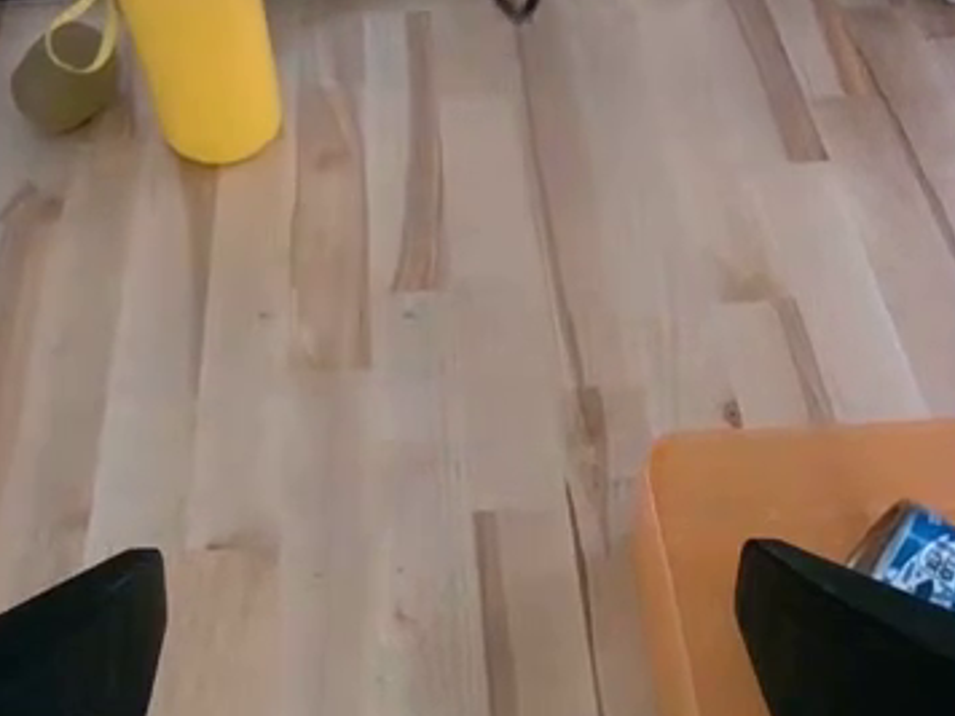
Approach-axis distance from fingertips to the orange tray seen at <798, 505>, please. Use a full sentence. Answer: The axial distance from the jaws to the orange tray seen at <798, 505> is 0.251 m.
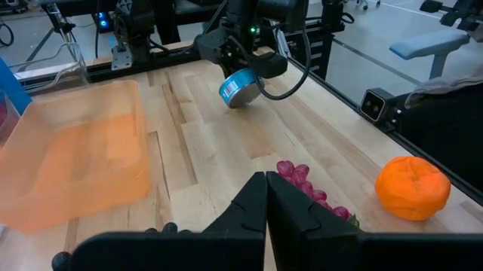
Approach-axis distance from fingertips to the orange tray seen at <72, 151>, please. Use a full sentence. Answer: The axial distance from the jaws to the orange tray seen at <72, 151> is 0.297 m.
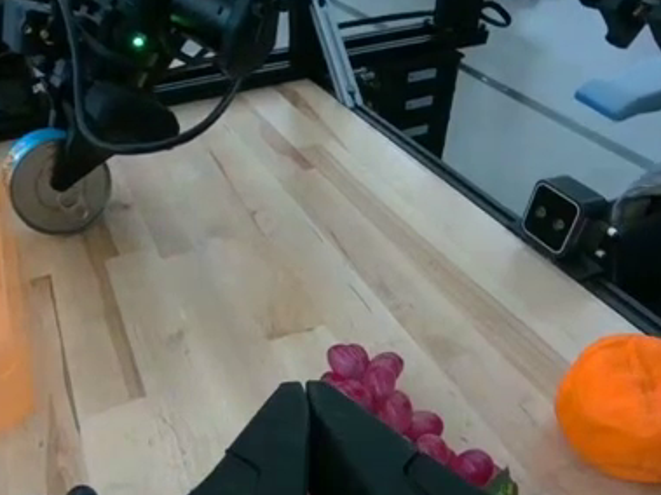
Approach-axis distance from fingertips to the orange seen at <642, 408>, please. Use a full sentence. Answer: The axial distance from the jaws to the orange seen at <642, 408> is 0.139 m.
